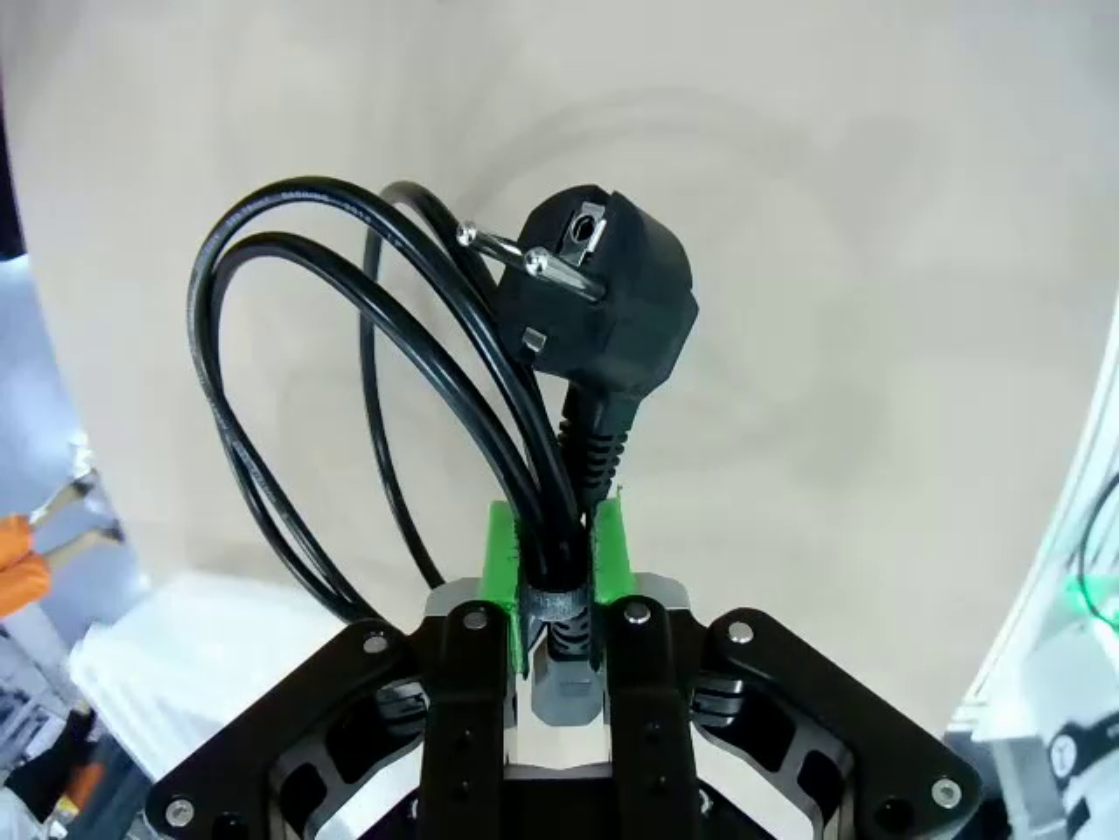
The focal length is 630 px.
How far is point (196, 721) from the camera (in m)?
0.42
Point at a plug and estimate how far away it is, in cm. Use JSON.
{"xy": [597, 307], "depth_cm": 11.8}
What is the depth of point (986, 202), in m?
0.19
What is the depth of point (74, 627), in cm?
249.2
